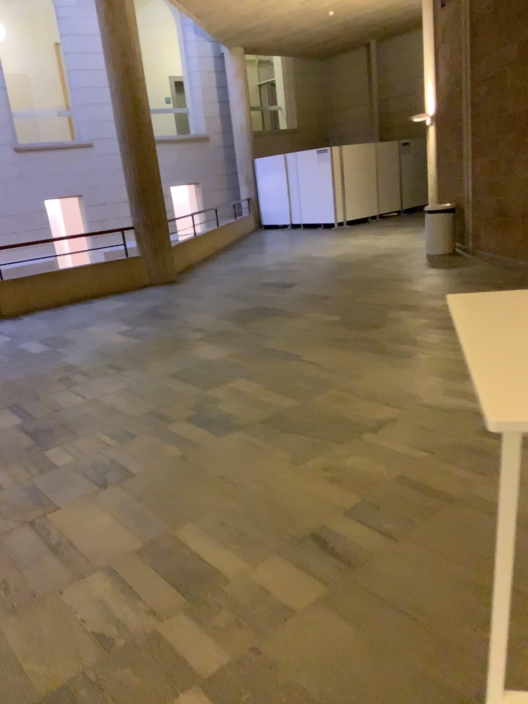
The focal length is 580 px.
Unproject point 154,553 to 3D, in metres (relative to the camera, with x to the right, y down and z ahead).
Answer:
(-0.45, 0.86, 2.41)

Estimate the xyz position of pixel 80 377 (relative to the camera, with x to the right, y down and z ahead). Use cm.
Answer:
(-152, 27, 485)

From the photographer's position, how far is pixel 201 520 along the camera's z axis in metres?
2.62

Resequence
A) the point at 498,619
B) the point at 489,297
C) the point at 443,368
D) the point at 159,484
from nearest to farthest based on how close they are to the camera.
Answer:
the point at 489,297 < the point at 498,619 < the point at 159,484 < the point at 443,368

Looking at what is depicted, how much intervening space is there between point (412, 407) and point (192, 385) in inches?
64.5

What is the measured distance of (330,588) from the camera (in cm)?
210

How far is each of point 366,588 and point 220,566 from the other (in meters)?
0.57

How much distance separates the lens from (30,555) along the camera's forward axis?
8.16ft

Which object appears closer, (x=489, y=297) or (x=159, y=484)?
(x=489, y=297)

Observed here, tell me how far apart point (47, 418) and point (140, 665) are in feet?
8.22

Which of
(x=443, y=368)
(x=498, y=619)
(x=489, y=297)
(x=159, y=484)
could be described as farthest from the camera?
(x=443, y=368)

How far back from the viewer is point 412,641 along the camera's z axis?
71.9 inches

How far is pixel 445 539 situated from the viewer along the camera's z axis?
2.31 metres

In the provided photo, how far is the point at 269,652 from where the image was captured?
6.08 ft

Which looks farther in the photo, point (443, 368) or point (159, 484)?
point (443, 368)

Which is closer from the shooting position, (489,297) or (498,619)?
(489,297)

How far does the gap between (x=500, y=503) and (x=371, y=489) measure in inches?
64.3

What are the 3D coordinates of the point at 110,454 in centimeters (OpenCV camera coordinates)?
(-89, 63, 338)

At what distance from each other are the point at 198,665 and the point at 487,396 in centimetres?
159

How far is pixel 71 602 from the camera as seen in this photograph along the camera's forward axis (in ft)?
7.11

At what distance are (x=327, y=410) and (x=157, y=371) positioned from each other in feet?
5.53

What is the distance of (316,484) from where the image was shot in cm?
282

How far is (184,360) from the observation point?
4977mm
